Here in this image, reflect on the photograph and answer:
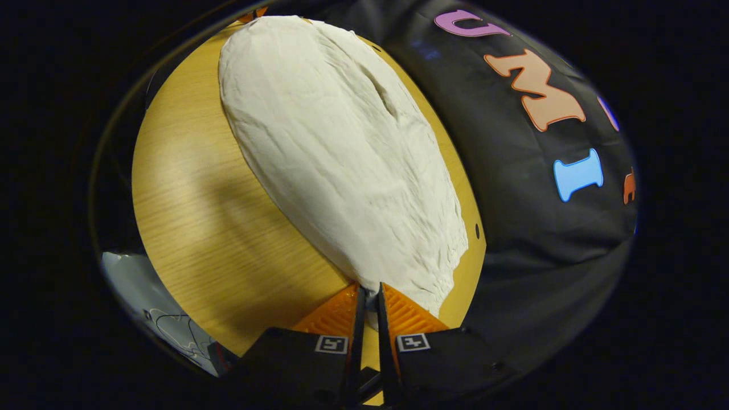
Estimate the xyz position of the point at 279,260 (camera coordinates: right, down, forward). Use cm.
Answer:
(-5.4, 3.7, 10.3)

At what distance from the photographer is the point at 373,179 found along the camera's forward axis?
16.9 cm

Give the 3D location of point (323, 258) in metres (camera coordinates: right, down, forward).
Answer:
(-0.030, 0.041, 0.126)

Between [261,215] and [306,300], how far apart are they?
0.072 metres

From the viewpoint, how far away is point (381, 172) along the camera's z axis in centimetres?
17.9

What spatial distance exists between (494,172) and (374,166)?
586mm

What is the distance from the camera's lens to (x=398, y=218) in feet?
0.603

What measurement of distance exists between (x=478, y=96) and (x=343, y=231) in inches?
28.94

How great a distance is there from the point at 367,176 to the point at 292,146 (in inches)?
2.93

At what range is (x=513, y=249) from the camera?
1.851 feet

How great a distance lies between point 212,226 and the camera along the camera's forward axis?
0.077 metres

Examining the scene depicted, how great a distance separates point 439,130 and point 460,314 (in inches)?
24.44

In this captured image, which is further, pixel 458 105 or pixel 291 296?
pixel 458 105

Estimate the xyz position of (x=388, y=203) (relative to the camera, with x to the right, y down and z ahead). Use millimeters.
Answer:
(24, -6, 178)

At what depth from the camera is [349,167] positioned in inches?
5.98

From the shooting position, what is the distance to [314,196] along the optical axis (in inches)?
4.79

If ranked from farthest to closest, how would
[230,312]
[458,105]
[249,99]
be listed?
[458,105], [249,99], [230,312]

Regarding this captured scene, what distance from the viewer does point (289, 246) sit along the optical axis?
4.34 inches

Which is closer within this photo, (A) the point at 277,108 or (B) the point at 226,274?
(B) the point at 226,274

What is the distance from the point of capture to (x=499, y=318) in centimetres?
45.2

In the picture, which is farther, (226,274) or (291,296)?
(291,296)

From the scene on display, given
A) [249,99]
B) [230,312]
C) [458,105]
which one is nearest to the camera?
[230,312]

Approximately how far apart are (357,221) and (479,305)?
787mm
